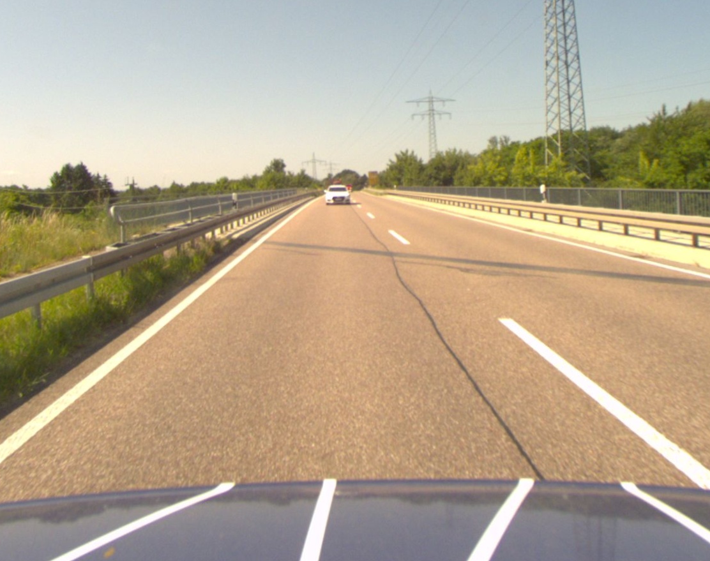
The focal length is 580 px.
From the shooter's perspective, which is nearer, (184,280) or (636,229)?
(184,280)

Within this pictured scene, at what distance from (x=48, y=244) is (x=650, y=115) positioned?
65259mm

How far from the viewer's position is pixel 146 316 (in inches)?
299

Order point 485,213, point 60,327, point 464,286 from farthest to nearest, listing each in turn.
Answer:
point 485,213 > point 464,286 > point 60,327

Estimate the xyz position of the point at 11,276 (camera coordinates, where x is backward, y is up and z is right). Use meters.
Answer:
(-11.36, 0.10, -6.80)

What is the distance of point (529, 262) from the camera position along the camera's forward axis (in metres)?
11.7

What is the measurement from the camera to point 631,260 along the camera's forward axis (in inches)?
464

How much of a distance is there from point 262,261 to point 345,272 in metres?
2.61

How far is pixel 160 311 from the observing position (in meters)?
7.98

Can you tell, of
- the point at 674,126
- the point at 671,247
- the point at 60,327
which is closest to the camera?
the point at 60,327

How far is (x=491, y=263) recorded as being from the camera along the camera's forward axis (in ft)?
38.4

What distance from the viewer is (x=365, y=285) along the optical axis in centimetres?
956

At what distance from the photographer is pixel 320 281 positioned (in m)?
9.98

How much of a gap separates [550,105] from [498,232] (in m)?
45.1

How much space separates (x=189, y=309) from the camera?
8.02m

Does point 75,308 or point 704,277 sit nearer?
point 75,308

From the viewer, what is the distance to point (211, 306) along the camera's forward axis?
825 cm

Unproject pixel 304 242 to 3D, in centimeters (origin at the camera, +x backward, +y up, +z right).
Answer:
(-1639, 110, -143)

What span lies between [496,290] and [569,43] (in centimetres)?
5624

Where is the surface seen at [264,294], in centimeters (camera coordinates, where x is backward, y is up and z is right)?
(-905, -19, -140)

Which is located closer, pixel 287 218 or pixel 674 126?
pixel 287 218

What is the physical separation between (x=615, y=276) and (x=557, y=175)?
32706mm

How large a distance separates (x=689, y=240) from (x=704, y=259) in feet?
8.60
